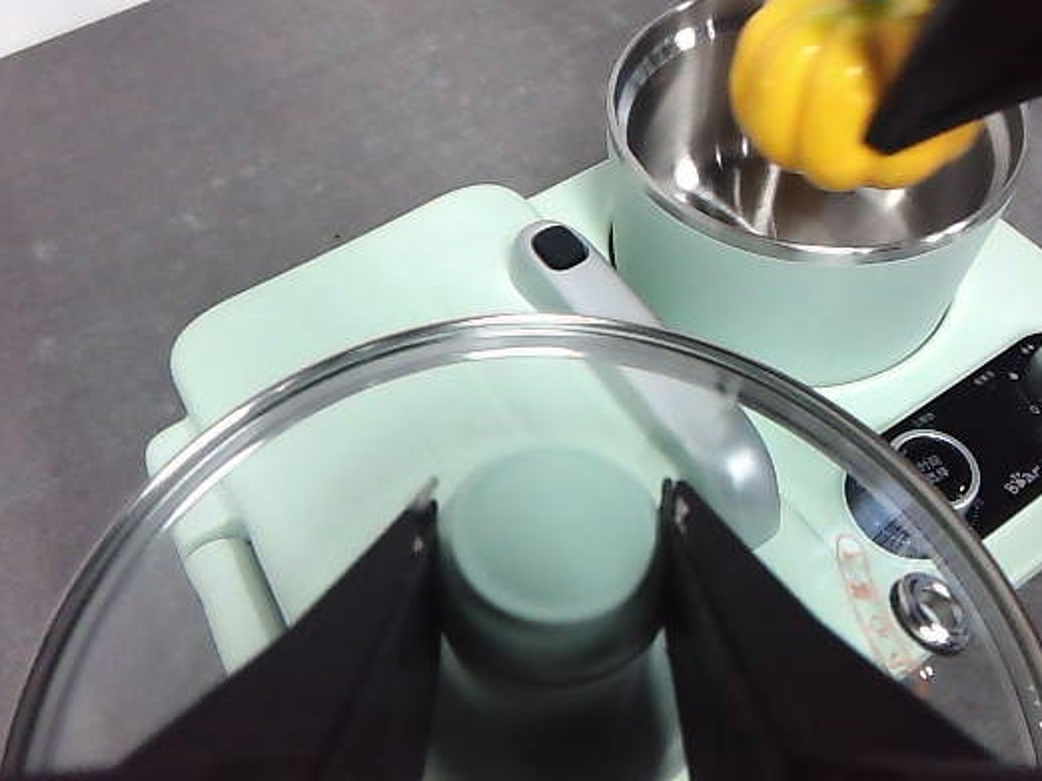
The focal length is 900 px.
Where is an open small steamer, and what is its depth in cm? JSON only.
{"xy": [799, 282], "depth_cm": 31.9}
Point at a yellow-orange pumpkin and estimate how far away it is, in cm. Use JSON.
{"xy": [821, 74], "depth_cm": 28.7}
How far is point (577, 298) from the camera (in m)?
0.320
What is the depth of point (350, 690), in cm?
7.6
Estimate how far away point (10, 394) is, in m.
0.457
